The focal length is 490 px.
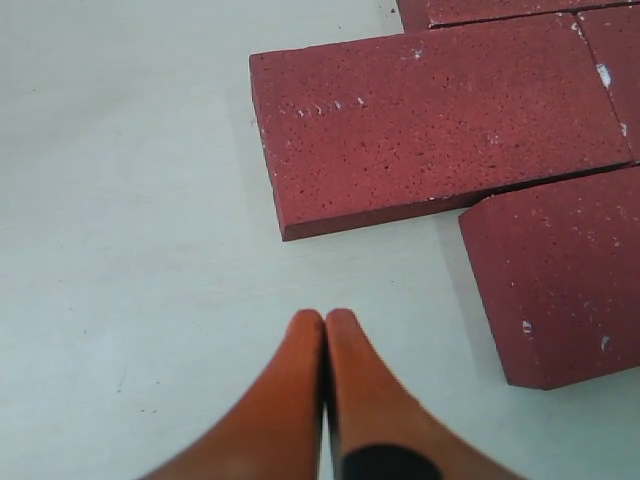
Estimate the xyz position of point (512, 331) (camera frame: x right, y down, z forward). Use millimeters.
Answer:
(121, 71, 309)

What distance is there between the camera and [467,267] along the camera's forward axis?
0.350m

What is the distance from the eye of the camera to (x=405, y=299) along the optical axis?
1.116ft

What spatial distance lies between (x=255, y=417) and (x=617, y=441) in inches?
13.75

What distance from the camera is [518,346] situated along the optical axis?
0.305 meters

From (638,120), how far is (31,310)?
419 mm

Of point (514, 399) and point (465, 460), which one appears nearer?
point (465, 460)

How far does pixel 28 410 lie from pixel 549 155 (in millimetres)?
362

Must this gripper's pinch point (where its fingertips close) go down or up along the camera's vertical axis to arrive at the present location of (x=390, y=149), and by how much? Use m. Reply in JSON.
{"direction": "up", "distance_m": 0.076}

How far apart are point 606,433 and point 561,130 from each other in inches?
7.98

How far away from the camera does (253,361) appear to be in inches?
12.59

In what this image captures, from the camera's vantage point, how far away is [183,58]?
37.3cm

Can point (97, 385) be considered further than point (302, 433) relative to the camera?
Yes

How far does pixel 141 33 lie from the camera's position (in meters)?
0.375

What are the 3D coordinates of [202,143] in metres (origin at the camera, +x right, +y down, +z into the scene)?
(-0.084, -0.054, 0.356)

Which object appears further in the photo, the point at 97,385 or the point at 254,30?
the point at 254,30

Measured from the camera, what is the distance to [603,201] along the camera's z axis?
31.7 cm

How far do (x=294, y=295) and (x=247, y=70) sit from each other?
174mm

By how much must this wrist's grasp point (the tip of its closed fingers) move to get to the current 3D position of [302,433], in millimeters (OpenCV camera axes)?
(-4, -2, -51)

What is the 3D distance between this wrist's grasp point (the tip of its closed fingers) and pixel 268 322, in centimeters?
21.4

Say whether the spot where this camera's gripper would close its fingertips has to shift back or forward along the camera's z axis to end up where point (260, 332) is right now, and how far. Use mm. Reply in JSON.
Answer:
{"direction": "forward", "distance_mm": 205}

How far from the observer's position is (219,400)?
31.2cm

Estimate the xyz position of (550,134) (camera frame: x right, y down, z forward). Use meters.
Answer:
(0.153, -0.055, 0.327)

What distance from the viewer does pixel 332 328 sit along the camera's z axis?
4.07 inches

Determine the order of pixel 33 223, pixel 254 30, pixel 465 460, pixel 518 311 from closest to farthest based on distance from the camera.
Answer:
1. pixel 465 460
2. pixel 518 311
3. pixel 33 223
4. pixel 254 30

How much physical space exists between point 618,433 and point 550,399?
5.0 cm

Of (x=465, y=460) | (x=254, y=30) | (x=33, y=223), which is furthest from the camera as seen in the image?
(x=254, y=30)
